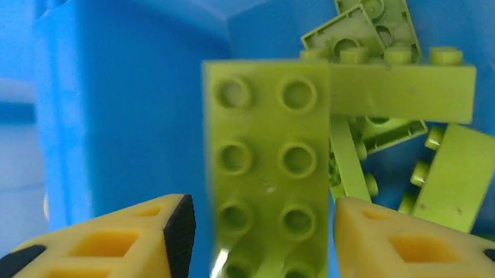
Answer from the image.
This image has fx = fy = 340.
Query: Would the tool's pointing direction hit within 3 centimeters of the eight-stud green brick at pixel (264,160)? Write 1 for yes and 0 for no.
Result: 1
